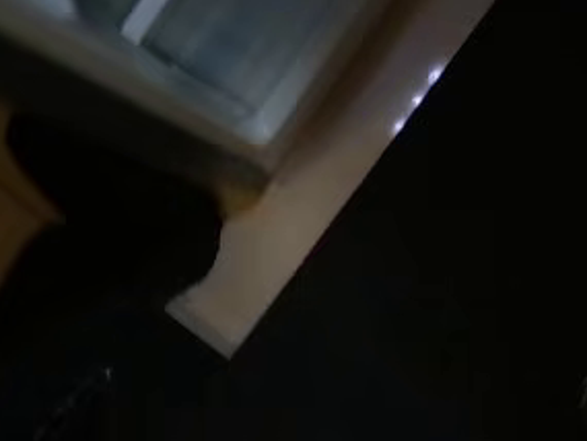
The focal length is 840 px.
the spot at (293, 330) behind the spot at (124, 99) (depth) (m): 0.327
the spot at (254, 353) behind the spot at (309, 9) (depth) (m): 0.103
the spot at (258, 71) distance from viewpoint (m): 0.643
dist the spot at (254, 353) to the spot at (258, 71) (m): 0.252
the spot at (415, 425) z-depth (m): 0.715
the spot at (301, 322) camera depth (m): 0.735
